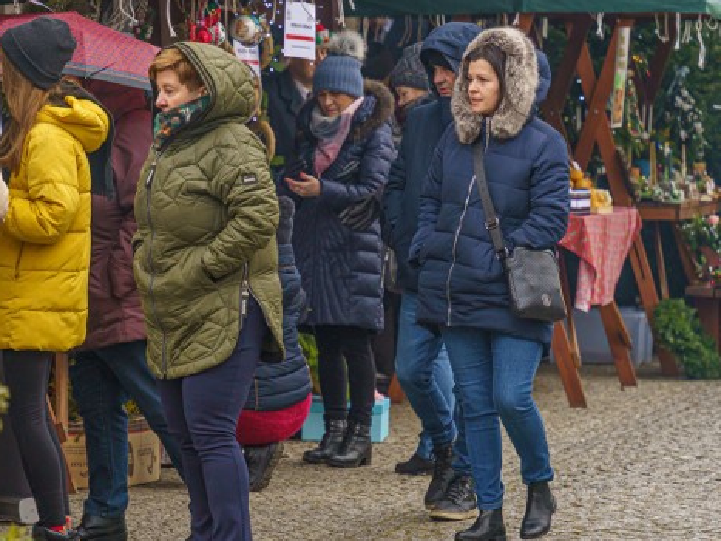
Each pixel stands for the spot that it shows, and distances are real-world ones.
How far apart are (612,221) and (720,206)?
11.1ft

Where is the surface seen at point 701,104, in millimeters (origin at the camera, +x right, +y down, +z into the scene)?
(2146, -1044, 20314)

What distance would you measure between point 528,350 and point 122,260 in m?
1.38

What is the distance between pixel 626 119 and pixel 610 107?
0.98 m

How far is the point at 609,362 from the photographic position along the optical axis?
19921 mm

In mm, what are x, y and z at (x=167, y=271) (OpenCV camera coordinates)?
(-551, 2, 9178)

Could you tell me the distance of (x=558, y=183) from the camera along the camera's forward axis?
10700 mm

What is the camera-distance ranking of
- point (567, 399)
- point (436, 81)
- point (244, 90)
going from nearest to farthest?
point (244, 90) → point (436, 81) → point (567, 399)

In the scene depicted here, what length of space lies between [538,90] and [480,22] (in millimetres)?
7561

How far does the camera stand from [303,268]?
44.4ft

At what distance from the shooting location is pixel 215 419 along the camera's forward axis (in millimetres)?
9088

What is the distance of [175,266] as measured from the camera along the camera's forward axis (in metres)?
9.15

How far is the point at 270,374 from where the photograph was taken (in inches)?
471

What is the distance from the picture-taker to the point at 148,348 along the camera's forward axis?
9288mm

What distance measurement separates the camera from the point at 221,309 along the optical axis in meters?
9.03

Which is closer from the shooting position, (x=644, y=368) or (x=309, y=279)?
(x=309, y=279)

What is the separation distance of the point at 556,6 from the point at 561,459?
3349 mm

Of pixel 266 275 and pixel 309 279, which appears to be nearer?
pixel 266 275

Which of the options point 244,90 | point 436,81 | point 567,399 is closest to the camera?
point 244,90

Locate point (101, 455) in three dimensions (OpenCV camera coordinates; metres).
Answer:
(-0.85, 0.60, 10.49)

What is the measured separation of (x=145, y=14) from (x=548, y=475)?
3703 mm

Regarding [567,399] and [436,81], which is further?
[567,399]

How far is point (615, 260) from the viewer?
17.2m
